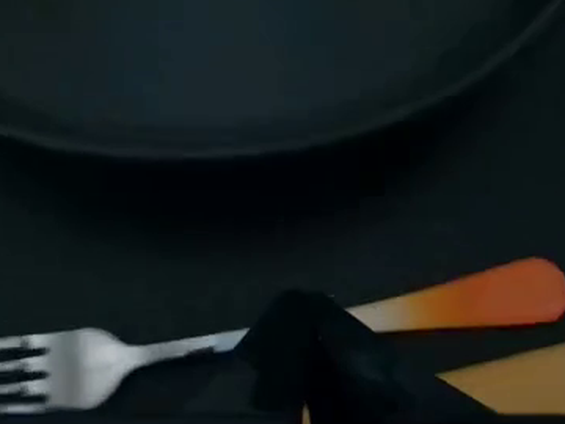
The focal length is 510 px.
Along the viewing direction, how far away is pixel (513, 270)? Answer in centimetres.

~14.8 centimetres

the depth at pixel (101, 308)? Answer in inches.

~5.6 inches

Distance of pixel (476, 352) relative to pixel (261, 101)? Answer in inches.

~4.0 inches

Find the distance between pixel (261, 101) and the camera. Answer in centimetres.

~17.1 centimetres

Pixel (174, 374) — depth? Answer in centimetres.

~13.5 centimetres

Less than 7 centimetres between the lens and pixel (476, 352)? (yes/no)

No

